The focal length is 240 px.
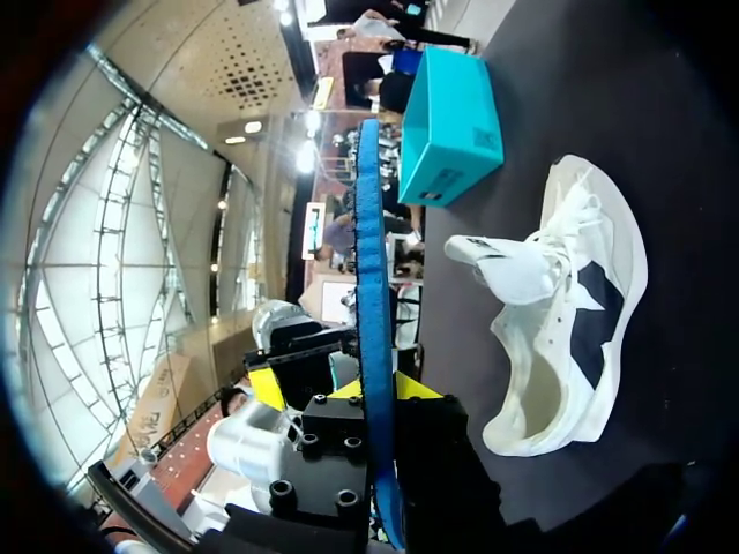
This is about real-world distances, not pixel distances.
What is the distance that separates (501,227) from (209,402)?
243.46 inches

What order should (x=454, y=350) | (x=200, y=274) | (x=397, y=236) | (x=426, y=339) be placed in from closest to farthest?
1. (x=454, y=350)
2. (x=426, y=339)
3. (x=397, y=236)
4. (x=200, y=274)

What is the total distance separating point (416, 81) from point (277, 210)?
631.2 cm

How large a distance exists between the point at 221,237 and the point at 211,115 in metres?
3.061

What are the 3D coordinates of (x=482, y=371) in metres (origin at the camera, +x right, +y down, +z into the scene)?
(0.186, 0.169, 0.424)

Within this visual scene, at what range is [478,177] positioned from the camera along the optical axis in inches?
17.29

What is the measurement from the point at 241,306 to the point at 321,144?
466.1cm

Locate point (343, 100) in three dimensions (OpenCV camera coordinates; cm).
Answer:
(-98.7, -425.4, 442.5)

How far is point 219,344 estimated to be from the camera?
4759 millimetres

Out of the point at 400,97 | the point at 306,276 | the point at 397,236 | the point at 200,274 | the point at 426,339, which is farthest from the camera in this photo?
the point at 306,276

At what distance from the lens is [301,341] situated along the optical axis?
248mm

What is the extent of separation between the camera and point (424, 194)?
595mm

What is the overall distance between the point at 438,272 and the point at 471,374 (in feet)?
1.208

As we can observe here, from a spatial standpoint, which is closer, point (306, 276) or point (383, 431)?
point (383, 431)

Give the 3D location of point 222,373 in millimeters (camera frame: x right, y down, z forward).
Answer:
(-3986, 2179, 4655)

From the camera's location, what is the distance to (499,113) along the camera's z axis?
343mm

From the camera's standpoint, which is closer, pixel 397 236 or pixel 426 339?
pixel 426 339

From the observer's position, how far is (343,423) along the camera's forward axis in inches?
2.73

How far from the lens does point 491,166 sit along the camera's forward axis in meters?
0.383

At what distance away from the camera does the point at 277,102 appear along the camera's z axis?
412.9 cm

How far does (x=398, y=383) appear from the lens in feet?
0.336

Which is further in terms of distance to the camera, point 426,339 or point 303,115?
point 303,115

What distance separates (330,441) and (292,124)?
252.82 inches
